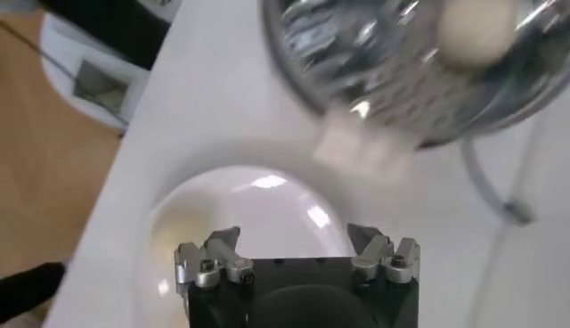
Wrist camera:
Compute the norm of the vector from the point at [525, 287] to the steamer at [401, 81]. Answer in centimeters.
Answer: 39.7 cm
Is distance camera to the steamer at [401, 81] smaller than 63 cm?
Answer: yes
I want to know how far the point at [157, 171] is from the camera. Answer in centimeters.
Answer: 43.5 cm
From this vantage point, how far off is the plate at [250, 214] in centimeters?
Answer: 43.2 cm
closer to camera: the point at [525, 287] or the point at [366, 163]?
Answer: the point at [366, 163]
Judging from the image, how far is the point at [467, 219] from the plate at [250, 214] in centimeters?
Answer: 33.4 cm
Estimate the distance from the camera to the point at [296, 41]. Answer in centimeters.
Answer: 30.5 cm
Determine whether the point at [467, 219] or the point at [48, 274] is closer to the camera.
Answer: the point at [467, 219]
